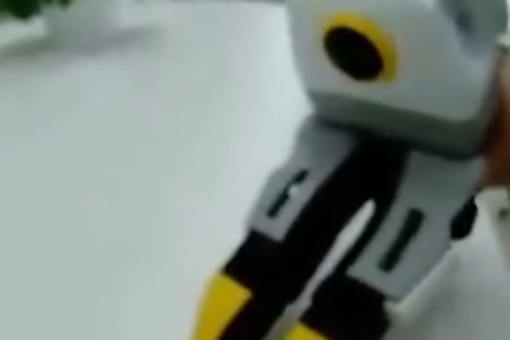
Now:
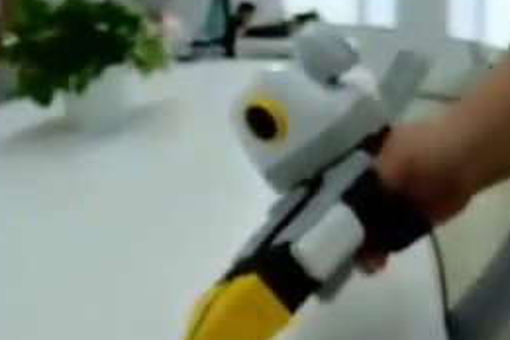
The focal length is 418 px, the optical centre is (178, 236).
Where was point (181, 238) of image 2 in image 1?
[182, 165]
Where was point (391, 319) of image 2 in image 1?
[459, 292]
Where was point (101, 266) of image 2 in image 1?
[74, 194]
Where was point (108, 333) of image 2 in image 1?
[80, 288]
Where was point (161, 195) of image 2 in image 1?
[155, 115]
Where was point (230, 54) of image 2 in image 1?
out of view
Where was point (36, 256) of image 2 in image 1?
out of view
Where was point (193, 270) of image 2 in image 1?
[199, 206]
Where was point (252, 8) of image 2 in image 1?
out of view
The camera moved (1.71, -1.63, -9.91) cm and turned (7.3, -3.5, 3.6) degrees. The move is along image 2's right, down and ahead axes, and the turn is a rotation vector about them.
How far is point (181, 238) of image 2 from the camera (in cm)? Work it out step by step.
Match in image 1: (182, 165)
Lens distortion: small
Corrected for the turn = (182, 165) rotated by (-7.3, 3.5, -3.6) degrees = (205, 218)
Parallax in x = 205 − 181 = 24 px
Pixels from centre = 205 − 178 = 27 px
Depth = (focal length × move right − pixels from centre × move ahead) ÷ parallax = (418 × 1.71 − 27 × (-9.91)) ÷ 24 = (714.78 − (-267.57)) ÷ 24 = 982.35 ÷ 24 = 40.9 cm
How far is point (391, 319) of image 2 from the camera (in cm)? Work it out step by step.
Match in image 1: (459, 292)
Lens distortion: too large to triangulate
Depth ≈ 29.2 cm
